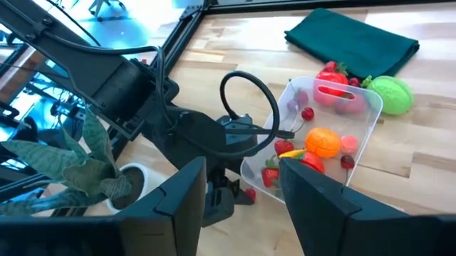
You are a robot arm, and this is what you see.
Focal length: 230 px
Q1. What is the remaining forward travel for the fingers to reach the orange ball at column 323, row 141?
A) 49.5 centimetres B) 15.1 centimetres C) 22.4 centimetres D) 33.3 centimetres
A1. C

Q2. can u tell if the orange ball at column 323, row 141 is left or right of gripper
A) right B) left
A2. A

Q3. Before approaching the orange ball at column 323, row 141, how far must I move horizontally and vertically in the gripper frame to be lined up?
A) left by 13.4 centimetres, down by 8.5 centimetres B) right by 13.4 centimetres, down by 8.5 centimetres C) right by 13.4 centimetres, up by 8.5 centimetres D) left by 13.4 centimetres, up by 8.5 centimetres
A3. B

